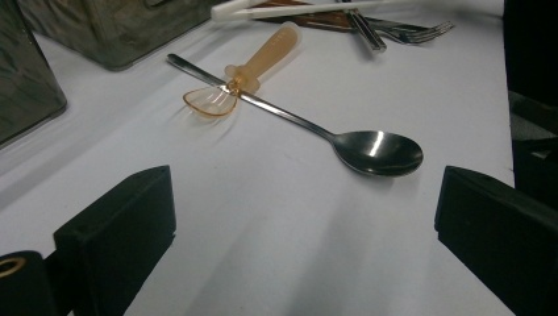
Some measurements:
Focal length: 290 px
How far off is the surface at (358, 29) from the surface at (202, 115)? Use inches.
7.0 inches
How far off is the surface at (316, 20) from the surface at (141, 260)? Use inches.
10.4 inches
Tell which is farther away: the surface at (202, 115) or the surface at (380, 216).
the surface at (202, 115)
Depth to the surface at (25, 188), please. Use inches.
5.3 inches
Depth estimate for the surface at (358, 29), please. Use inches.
10.5 inches
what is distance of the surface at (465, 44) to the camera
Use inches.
11.8 inches
